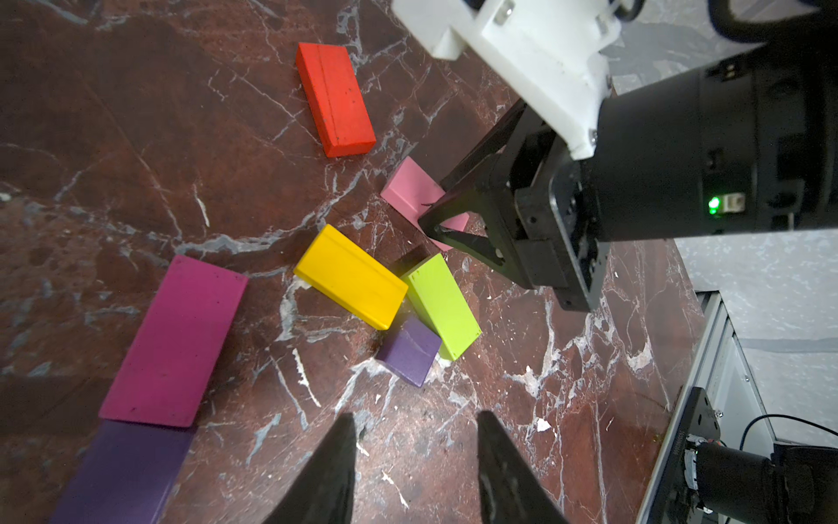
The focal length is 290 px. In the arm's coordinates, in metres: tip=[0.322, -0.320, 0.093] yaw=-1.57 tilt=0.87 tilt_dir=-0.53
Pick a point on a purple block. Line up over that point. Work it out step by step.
Purple block: pixel (120, 484)
Where the gripper would land: (341, 392)
Error right in the picture ≈ -0.083 m
Error up in the picture ≈ -0.021 m
Picture right, in the arm's axes = (cos(yaw), sin(yaw)) = (cos(-1.57), sin(-1.57)) = (0.001, -1.000)
Picture up, in the arm's axes = (-sin(yaw), cos(yaw)) = (1.000, 0.001)
Move = error right × picture right + error up × picture up = -0.083 × (0.001, -1.000) + (-0.021) × (1.000, 0.001) = (-0.021, 0.083) m
Target = tip + move = (0.322, -0.320) + (-0.021, 0.083) = (0.301, -0.237) m
Distance to move = √((-0.021)² + 0.083²) = 0.086 m
Lined up already (within 0.02 m)? 0.086 ≥ 0.02, so no
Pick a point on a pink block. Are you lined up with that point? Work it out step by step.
Pink block: pixel (158, 386)
Where the gripper would land: (341, 392)
Error right in the picture ≈ -0.077 m
Error up in the picture ≈ 0.010 m
Picture right, in the arm's axes = (cos(yaw), sin(yaw)) = (cos(-1.57), sin(-1.57)) = (0.001, -1.000)
Picture up, in the arm's axes = (-sin(yaw), cos(yaw)) = (1.000, 0.001)
Move = error right × picture right + error up × picture up = -0.077 × (0.001, -1.000) + 0.010 × (1.000, 0.001) = (0.010, 0.077) m
Target = tip + move = (0.322, -0.320) + (0.010, 0.077) = (0.332, -0.243) m
Distance to move = √(0.010² + 0.077²) = 0.078 m
Lined up (within 0.02 m)? 0.078 ≥ 0.02, so no
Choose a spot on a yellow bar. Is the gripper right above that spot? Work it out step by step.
Yellow bar: pixel (336, 266)
Where the gripper would land: (341, 392)
Error right in the picture ≈ -0.012 m
Error up in the picture ≈ 0.062 m
Picture right, in the arm's axes = (cos(yaw), sin(yaw)) = (cos(-1.57), sin(-1.57)) = (0.001, -1.000)
Picture up, in the arm's axes = (-sin(yaw), cos(yaw)) = (1.000, 0.001)
Move = error right × picture right + error up × picture up = -0.012 × (0.001, -1.000) + 0.062 × (1.000, 0.001) = (0.062, 0.012) m
Target = tip + move = (0.322, -0.320) + (0.062, 0.012) = (0.384, -0.308) m
Distance to move = √(0.062² + 0.012²) = 0.063 m
Lined up (within 0.02 m)? 0.063 ≥ 0.02, so no
